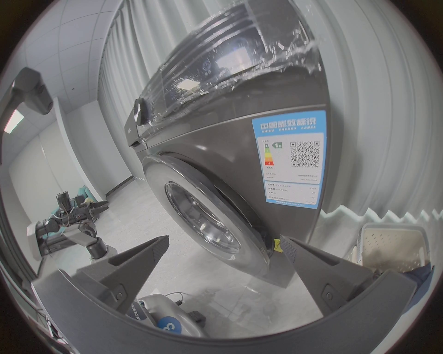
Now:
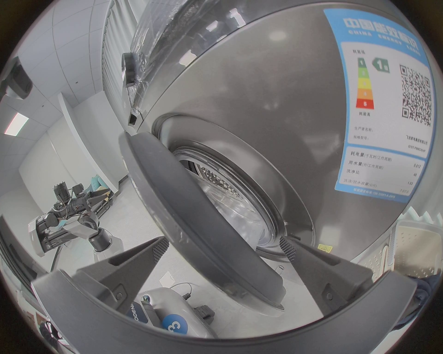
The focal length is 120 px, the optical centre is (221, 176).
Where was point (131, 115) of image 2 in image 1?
[136, 141]
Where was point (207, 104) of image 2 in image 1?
[197, 155]
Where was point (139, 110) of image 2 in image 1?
[145, 140]
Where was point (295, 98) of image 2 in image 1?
[236, 160]
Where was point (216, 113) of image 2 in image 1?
[202, 160]
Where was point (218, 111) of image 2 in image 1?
[203, 159]
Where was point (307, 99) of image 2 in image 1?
[240, 161]
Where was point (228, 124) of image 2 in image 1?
[208, 166]
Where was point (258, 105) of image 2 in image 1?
[221, 160]
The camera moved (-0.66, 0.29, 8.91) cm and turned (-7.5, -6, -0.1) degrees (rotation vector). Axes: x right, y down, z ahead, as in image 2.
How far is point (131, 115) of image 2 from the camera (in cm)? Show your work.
In image 1: (136, 141)
Lens distortion: too large to triangulate
Depth ~ 24.6 cm
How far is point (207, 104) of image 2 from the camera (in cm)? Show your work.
In image 1: (197, 155)
Lens distortion: too large to triangulate
Depth ~ 9.3 cm
